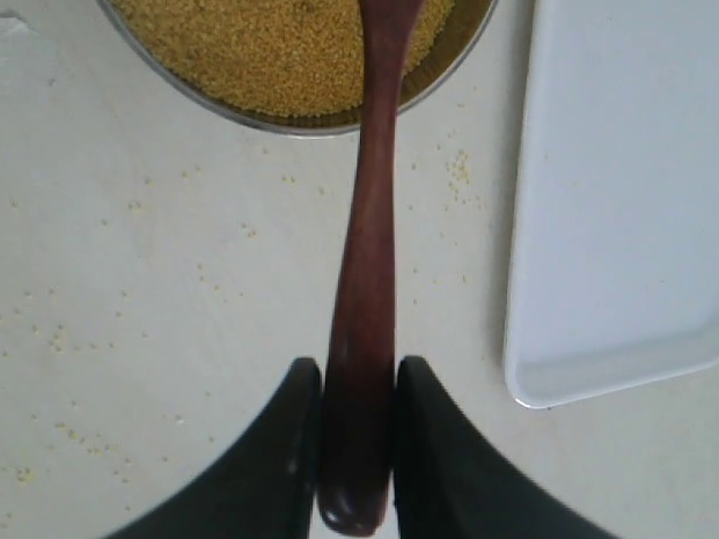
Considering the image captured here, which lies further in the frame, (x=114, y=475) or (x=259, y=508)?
(x=114, y=475)

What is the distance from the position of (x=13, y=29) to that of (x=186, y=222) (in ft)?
0.297

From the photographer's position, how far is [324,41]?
0.646ft

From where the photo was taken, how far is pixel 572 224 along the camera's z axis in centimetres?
32.1

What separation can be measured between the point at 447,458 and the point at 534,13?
0.835 feet

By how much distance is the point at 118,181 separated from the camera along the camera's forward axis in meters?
0.225

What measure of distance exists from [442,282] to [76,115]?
185mm

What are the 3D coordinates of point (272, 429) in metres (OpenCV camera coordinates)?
(-0.013, 0.024, 0.087)

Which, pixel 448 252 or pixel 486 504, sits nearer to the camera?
pixel 486 504

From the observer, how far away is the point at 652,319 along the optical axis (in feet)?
1.214

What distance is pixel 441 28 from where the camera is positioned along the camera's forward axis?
21.0 cm

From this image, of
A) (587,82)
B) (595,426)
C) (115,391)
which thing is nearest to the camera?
(115,391)

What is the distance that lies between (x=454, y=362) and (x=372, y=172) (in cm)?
22.6

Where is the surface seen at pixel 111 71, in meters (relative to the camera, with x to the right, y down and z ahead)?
(-0.093, -0.074, 0.213)

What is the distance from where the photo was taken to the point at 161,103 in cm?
22.3

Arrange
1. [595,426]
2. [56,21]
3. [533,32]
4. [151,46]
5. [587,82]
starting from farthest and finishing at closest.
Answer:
[595,426] → [587,82] → [533,32] → [56,21] → [151,46]

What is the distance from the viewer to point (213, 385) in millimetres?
267

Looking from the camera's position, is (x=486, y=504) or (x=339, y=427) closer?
(x=486, y=504)

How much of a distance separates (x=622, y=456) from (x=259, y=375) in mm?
271

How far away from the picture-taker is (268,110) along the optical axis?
0.640ft

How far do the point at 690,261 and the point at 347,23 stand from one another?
287mm

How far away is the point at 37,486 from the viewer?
9.81 inches

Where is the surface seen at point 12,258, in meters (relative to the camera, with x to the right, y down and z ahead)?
(-0.132, -0.004, 0.220)
